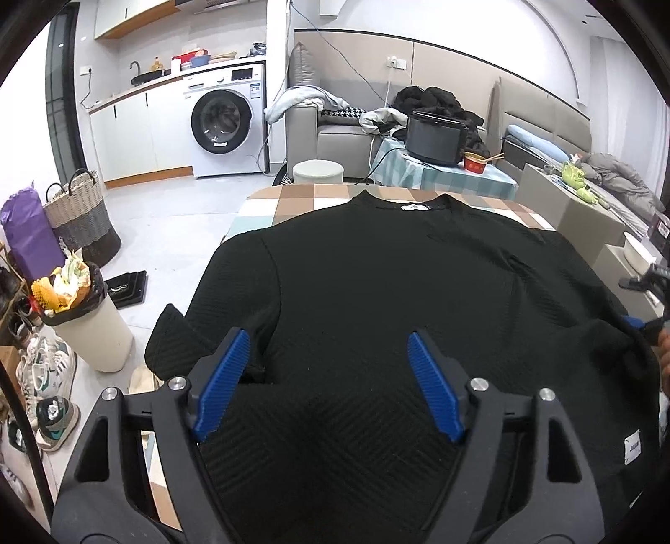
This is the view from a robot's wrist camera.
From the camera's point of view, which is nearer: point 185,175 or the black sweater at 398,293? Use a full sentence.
Of point 185,175 and the black sweater at 398,293, the camera is closer to the black sweater at 398,293.
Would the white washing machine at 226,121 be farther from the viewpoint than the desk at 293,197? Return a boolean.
True
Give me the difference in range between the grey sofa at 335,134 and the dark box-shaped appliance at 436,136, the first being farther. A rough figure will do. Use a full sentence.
Compared with the dark box-shaped appliance at 436,136, the grey sofa at 335,134 is farther from the lens by 65cm.
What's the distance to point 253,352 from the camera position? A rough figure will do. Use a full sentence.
From the viewpoint of this photo, point 253,352 is 22cm away.
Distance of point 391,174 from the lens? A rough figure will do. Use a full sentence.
The camera is separated from point 391,174 by 132cm.
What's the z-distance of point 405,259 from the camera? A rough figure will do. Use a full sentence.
The estimated depth of point 405,259 from the camera is 36cm.
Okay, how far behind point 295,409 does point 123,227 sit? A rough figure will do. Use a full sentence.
With point 295,409 set to zero depth, point 123,227 sits at 135cm.
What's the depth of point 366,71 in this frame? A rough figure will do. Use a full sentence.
The z-distance from the camera to point 366,71 is 219cm.
